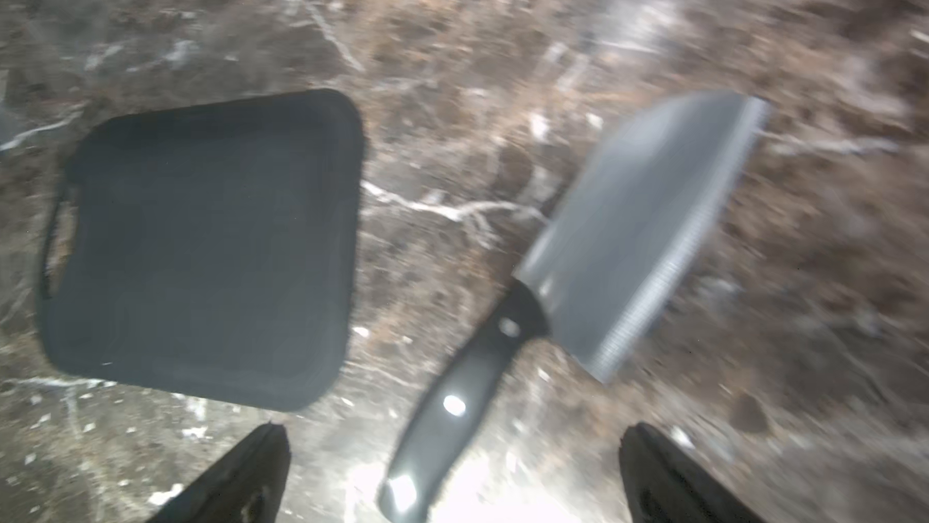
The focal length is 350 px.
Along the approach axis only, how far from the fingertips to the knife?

~9.3 cm.

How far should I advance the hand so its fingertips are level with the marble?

~18.0 cm.

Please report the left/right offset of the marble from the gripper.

Right 2.8 cm.

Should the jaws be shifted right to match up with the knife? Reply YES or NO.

YES.

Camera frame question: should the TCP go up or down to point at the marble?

Up.

